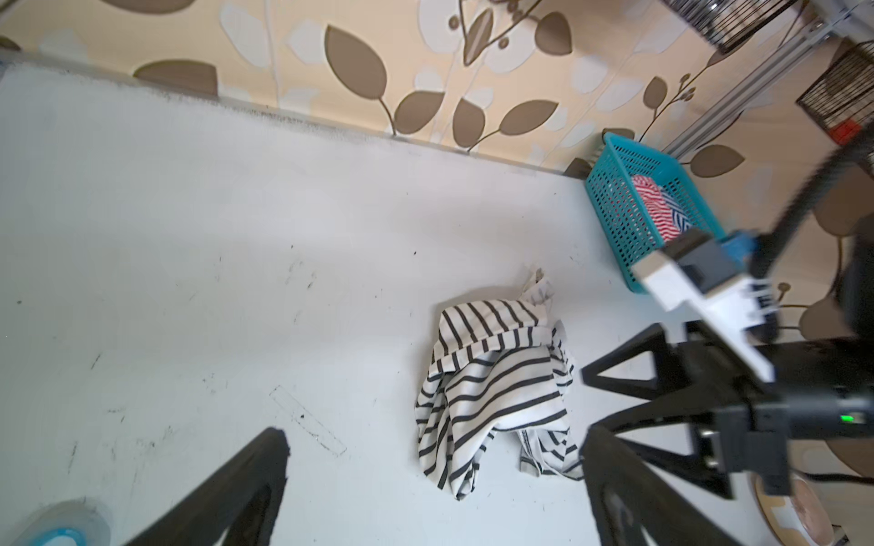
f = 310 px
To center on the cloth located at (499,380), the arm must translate right.
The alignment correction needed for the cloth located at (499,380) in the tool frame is 6.8 cm right and 14.4 cm down.
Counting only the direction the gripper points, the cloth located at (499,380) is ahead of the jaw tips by 17.1 cm.
